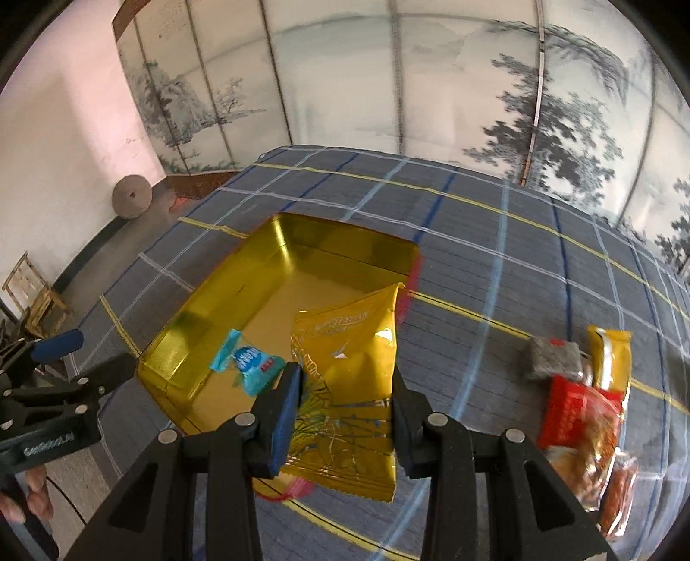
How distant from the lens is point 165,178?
2.282m

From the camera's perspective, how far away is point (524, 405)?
0.170 meters

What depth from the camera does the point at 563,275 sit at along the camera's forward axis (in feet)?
0.815

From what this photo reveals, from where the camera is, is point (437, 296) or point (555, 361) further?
point (437, 296)

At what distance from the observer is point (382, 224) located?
0.337m

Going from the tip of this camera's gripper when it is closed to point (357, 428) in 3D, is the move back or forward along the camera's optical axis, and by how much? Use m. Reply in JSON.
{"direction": "back", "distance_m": 0.035}

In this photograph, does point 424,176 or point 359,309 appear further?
point 424,176

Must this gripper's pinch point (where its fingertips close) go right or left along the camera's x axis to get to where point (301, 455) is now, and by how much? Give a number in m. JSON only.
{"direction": "left", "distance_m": 0.018}

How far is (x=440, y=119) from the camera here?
72.8cm

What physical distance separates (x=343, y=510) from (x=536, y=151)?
101.7cm

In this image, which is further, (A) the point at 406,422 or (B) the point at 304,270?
(B) the point at 304,270

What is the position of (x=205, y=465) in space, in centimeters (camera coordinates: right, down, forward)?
(-4.1, 5.1, 6.1)

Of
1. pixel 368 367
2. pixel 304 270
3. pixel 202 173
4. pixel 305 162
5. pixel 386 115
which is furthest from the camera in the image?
pixel 202 173

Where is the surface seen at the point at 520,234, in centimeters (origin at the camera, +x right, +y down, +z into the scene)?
(25.3, -8.9, 30.2)

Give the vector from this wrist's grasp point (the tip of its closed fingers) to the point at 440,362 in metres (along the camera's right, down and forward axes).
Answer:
(0.085, 0.018, 0.080)

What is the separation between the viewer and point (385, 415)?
0.298ft

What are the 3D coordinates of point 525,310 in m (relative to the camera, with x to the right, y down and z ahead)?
(0.193, 0.012, 0.228)

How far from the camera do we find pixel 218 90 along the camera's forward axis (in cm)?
93.7

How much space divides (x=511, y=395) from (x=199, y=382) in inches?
11.04

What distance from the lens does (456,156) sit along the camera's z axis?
0.799 metres

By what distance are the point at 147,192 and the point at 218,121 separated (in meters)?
1.633

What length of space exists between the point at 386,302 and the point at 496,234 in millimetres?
283

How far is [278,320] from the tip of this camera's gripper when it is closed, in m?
0.143

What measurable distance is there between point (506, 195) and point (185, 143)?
5.972 ft

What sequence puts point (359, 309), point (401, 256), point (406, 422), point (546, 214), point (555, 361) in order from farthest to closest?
point (546, 214) > point (401, 256) > point (555, 361) > point (359, 309) > point (406, 422)

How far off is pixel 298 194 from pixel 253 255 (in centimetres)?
18.3

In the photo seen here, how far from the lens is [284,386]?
0.096 meters
